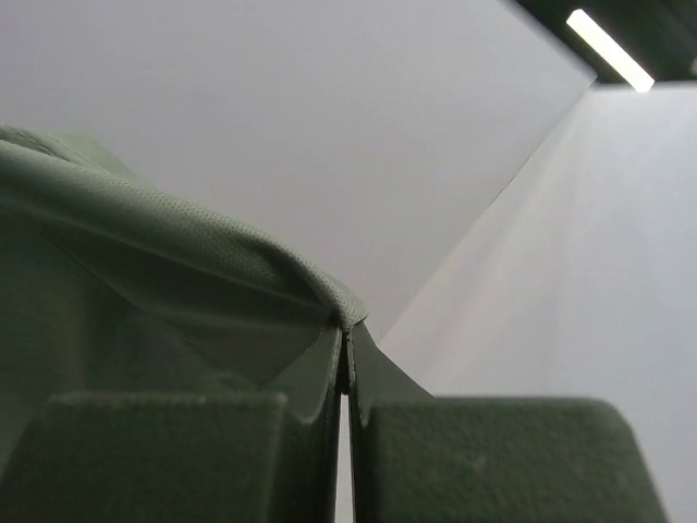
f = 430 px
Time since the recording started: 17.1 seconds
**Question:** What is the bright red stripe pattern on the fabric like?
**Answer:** There are no red stripes; it looks plain green.

**Question:** does the point at (142, 194) exceed 7cm in distance from the camera
Answer in JSON.
**Answer:** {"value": true}

**Question:** Work out which of the point at (615, 192) and the shirt at (163, 240) is closer to the camera. Answer in JSON.
**Answer:** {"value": "shirt at (163, 240)"}

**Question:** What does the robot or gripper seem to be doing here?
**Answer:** It seems to be holding up a piece of fabric, perhaps to hang or fold it.

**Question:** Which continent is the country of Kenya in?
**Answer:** Kenya is in Africa.

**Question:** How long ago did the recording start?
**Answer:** 17.1 seconds ago

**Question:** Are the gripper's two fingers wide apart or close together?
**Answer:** The two fingers are close together, nearly touching at their tips.

